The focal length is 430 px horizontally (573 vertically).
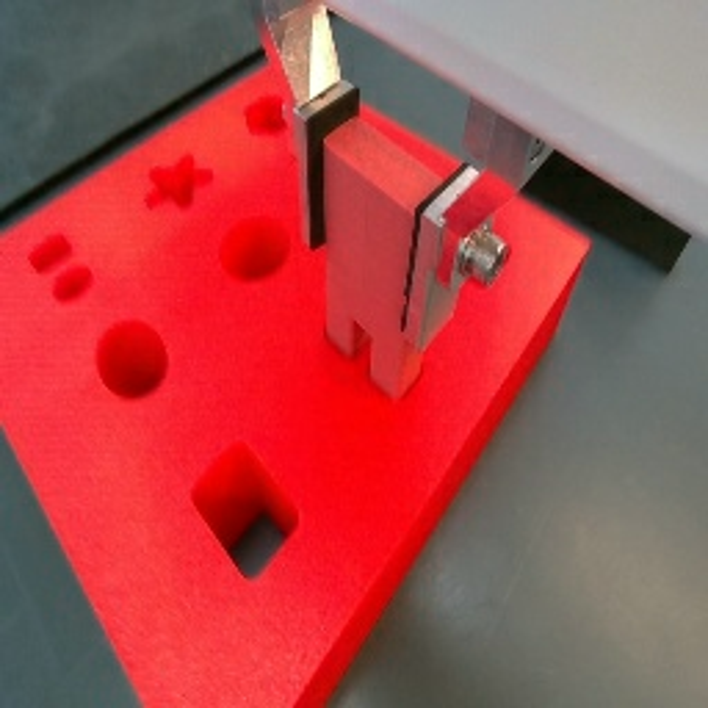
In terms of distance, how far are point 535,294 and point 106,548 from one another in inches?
7.38

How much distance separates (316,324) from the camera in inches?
7.45

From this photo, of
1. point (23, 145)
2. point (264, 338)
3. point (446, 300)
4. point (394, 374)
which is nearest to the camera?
point (446, 300)

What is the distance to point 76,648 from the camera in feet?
0.58

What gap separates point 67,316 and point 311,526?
137 millimetres

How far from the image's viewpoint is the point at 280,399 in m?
0.17

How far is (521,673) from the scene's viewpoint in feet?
0.56

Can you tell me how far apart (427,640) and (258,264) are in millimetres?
162

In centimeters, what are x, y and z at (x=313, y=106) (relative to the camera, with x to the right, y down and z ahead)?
(-0.9, -5.4, 12.3)

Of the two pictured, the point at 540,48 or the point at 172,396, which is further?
the point at 172,396

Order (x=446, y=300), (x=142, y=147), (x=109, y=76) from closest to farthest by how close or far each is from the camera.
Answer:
(x=446, y=300) → (x=142, y=147) → (x=109, y=76)

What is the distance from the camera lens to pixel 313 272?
8.04 inches

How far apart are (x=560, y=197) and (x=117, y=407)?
287mm

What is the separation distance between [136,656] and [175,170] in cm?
19.4

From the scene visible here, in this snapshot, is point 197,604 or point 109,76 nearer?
point 197,604

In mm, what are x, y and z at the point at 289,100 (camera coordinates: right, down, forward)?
(-16, -55, 123)

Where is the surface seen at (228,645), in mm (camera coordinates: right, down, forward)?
(-36, 66, 130)

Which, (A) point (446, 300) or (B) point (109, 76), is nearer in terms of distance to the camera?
(A) point (446, 300)

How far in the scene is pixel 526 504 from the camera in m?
0.20

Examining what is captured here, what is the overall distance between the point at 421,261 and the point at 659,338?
0.674 feet

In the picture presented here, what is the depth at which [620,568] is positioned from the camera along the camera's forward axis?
187mm

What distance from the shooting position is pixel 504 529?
196 millimetres

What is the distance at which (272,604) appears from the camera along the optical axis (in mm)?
136
